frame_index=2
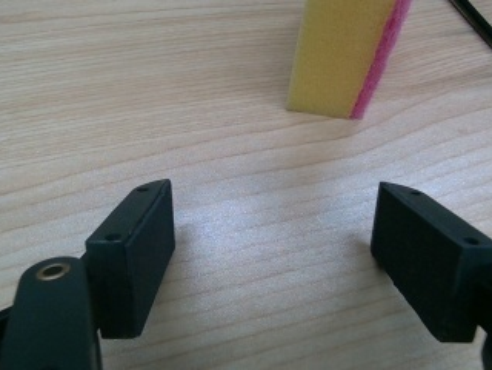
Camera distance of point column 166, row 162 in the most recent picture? 4.9 inches
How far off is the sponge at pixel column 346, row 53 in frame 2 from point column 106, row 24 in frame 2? 4.7 inches
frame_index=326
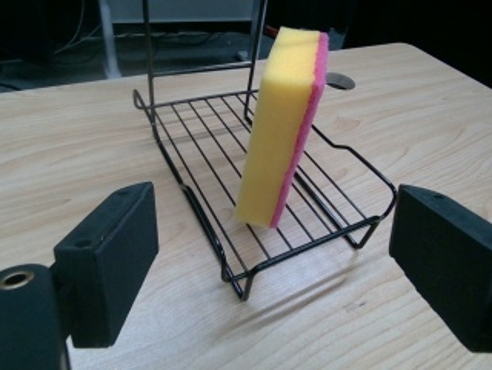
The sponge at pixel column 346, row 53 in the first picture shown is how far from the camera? 4.3 inches
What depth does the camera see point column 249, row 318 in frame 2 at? 3.8 inches
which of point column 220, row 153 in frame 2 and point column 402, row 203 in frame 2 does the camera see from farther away point column 220, row 153 in frame 2
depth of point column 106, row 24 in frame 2 6.4 inches
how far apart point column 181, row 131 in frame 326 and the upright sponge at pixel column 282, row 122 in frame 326 7.8 inches
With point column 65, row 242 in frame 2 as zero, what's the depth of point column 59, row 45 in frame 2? 1.9 inches
